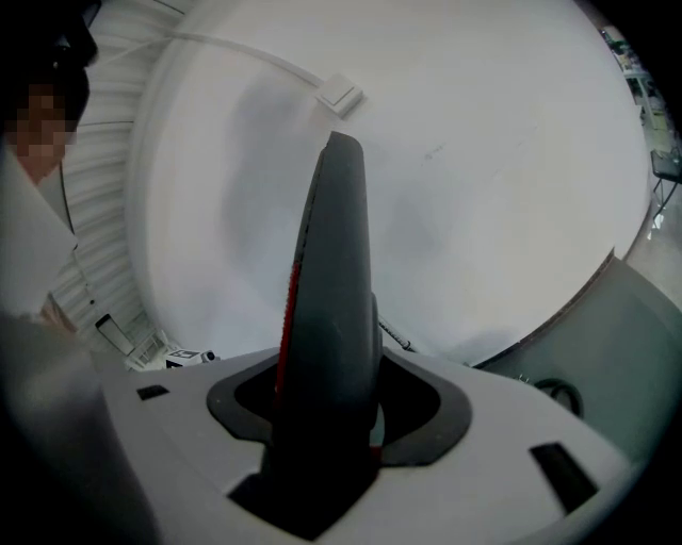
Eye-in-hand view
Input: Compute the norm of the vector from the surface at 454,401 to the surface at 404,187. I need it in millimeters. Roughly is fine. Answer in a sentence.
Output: A string stretched from the surface at 454,401 to the surface at 404,187 would measure 435mm.
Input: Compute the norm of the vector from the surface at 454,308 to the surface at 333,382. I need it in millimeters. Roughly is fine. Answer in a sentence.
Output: A string stretched from the surface at 454,308 to the surface at 333,382 would measure 609mm.
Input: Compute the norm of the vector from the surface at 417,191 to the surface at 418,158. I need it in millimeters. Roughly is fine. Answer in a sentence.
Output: A string stretched from the surface at 417,191 to the surface at 418,158 would measure 83mm.
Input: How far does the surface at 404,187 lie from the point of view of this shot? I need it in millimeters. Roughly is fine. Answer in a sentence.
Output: The surface at 404,187 appears at a camera distance of 370mm.
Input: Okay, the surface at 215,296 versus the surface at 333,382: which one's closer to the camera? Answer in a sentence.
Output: Between the surface at 215,296 and the surface at 333,382, the one closer to the camera is the surface at 333,382.
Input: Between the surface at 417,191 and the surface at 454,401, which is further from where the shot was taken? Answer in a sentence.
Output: Comparing the surface at 417,191 and the surface at 454,401, the more distant object is the surface at 417,191.
